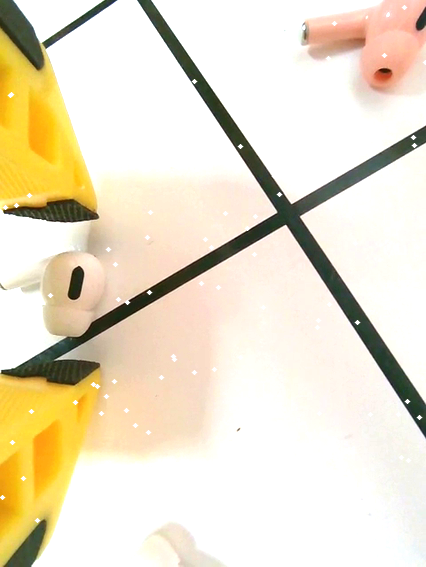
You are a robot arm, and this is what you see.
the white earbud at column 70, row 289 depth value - 8.7 centimeters
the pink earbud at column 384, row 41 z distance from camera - 8.3 centimeters
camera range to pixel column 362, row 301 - 8.1 centimeters
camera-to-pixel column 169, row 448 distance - 8.3 centimeters
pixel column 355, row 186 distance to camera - 8.7 centimeters
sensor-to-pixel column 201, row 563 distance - 7.7 centimeters
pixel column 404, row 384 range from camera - 7.6 centimeters
